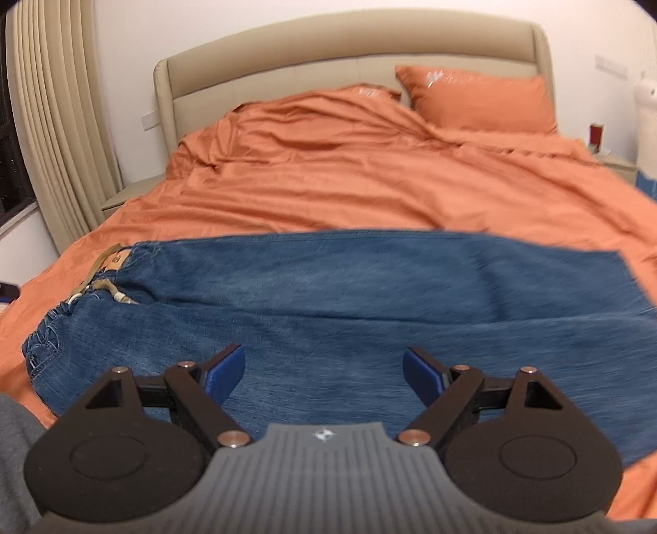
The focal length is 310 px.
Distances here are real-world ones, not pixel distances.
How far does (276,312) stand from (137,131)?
1.71 m

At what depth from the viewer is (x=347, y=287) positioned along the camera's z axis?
38.0 cm

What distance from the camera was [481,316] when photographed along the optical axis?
0.997 feet

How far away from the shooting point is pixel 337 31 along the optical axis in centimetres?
100.5

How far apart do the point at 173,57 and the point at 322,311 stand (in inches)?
60.42

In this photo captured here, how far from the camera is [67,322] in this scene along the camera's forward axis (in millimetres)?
320

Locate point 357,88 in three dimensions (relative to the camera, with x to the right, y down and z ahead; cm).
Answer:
(12.5, -73.9, 104.0)

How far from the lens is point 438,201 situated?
1.695 feet

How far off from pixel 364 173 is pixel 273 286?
0.42m

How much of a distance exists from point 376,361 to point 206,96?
1441 millimetres

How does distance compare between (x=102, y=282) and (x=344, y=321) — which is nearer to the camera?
(x=344, y=321)

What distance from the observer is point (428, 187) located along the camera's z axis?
0.57m

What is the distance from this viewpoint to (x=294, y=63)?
3.630ft

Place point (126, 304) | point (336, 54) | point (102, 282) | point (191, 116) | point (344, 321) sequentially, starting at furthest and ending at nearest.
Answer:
1. point (191, 116)
2. point (336, 54)
3. point (102, 282)
4. point (126, 304)
5. point (344, 321)

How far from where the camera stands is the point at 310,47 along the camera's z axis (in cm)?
105.8

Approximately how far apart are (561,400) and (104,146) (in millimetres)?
2009

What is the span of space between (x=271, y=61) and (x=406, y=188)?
3.340 ft

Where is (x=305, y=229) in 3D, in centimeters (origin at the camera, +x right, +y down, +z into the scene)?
(-3.3, -8.0, 52.1)

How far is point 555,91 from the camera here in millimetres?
1000

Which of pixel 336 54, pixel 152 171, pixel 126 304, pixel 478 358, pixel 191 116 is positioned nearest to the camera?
pixel 478 358

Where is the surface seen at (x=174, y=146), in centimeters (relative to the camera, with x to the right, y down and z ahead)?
(-75.4, -65.3, 130.6)

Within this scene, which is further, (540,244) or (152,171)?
(152,171)

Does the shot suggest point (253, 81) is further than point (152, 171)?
No
